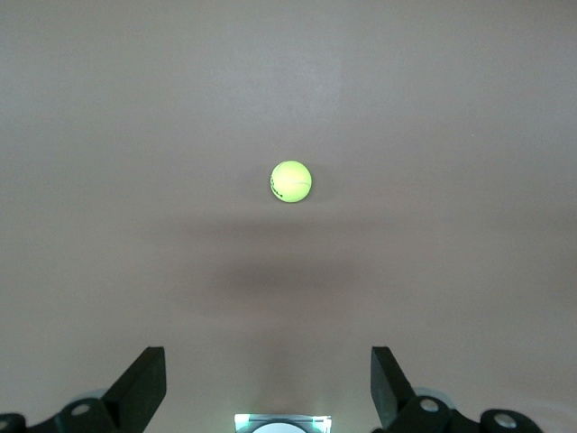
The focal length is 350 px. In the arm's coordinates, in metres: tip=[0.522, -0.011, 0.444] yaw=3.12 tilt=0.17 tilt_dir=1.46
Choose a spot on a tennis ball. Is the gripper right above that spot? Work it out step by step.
Tennis ball: pixel (291, 180)
Spot straight below the gripper: (288, 195)
Error right in the image ~ 0.006 m
Error up in the image ~ 0.024 m
Image right, in the arm's axes = (cos(yaw), sin(yaw)) = (cos(3.12), sin(3.12)) = (-1.000, 0.022)
Image up, in the arm's axes = (-sin(yaw), cos(yaw)) = (-0.022, -1.000)
Move = error right * image right + error up * image up = 0.006 * (-1.000, 0.022) + 0.024 * (-0.022, -1.000) = (-0.007, -0.024) m
Target = tip + move = (0.522, -0.011) + (-0.007, -0.024) = (0.515, -0.035) m
Distance to move = sqrt((-0.007)**2 + (-0.024)**2) = 0.025 m
Lined up (within 0.02 m)? 0.025 >= 0.02, so no
